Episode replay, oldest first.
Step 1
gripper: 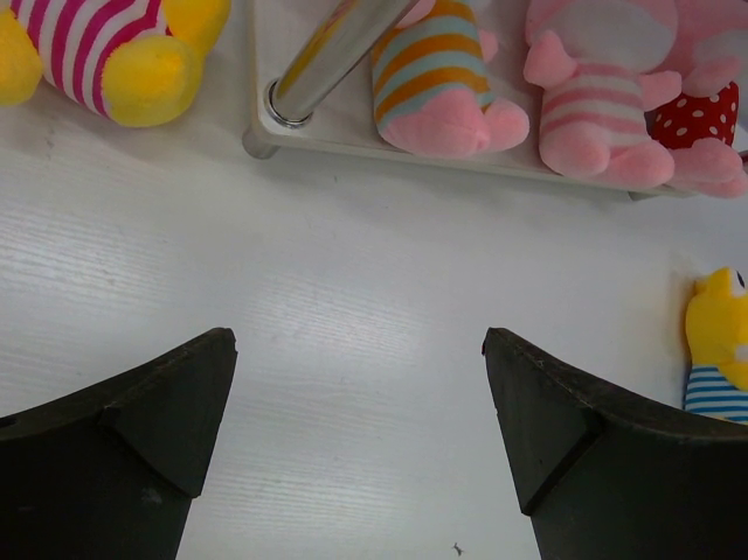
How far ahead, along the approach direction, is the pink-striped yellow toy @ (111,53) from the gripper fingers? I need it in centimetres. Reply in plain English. Around 14.5 centimeters forward.
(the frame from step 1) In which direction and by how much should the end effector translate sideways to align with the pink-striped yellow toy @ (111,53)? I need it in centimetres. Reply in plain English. Something like 12.2 centimeters to the left.
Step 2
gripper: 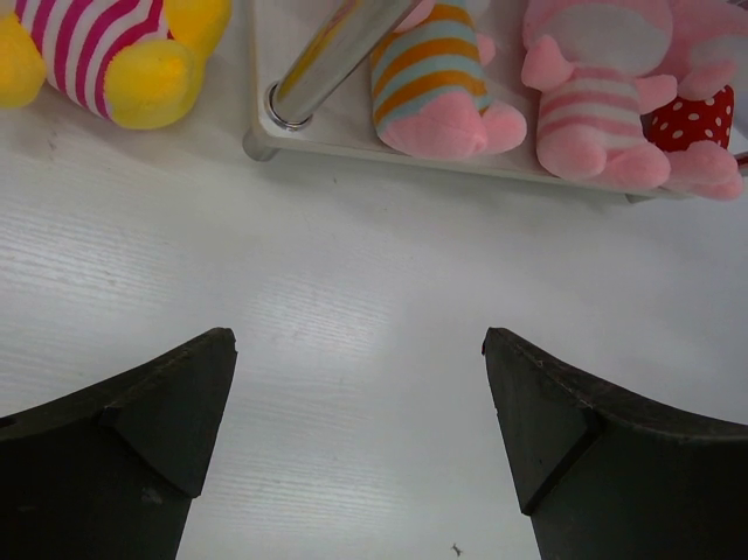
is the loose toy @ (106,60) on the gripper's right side nope
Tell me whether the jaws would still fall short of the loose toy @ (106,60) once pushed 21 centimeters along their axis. nope
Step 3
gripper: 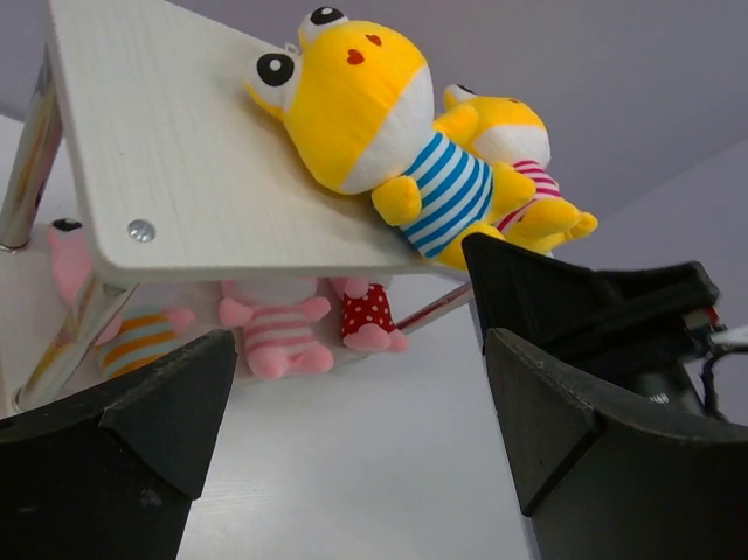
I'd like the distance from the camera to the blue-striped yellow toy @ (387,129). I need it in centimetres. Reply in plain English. Estimated at 28.0 centimeters.
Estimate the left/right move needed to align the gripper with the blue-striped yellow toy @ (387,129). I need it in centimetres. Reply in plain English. Roughly 1.3 centimeters to the right for the blue-striped yellow toy @ (387,129).
